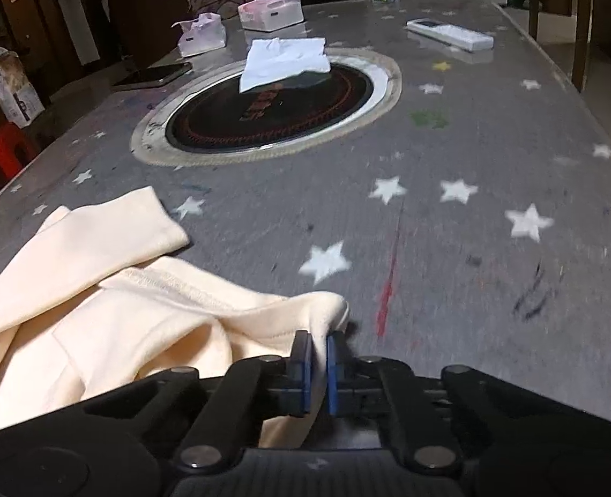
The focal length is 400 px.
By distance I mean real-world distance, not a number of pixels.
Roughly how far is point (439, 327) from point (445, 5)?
2.508ft

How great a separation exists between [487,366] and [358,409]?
0.301ft

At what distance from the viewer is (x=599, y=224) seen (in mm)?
198

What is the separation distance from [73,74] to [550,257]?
5.17m

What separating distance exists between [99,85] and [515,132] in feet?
13.64

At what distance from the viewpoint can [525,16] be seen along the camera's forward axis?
9.778 ft

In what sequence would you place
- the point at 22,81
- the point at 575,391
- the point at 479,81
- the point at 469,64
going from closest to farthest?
the point at 575,391 → the point at 479,81 → the point at 469,64 → the point at 22,81

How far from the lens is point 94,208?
28.3 centimetres

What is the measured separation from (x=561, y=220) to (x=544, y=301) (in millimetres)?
68

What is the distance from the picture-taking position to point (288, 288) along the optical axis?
211 millimetres

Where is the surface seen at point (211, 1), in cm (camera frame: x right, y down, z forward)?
(-99.3, -254.3, 347.5)

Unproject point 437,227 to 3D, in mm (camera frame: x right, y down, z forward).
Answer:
(77, -12, 223)

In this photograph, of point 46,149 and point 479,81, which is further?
point 46,149

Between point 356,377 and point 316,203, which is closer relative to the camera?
point 356,377

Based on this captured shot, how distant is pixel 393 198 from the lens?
0.25 metres

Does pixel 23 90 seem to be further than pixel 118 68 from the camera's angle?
No

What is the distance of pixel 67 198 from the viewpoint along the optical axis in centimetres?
34.6

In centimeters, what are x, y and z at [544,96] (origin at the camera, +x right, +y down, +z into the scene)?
(23.9, -15.2, 32.6)

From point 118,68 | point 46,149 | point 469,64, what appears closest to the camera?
point 469,64

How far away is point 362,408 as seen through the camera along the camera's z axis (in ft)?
0.31

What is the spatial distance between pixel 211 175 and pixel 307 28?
0.49 metres

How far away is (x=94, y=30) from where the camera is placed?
3.64m

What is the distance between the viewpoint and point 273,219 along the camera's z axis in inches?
10.05
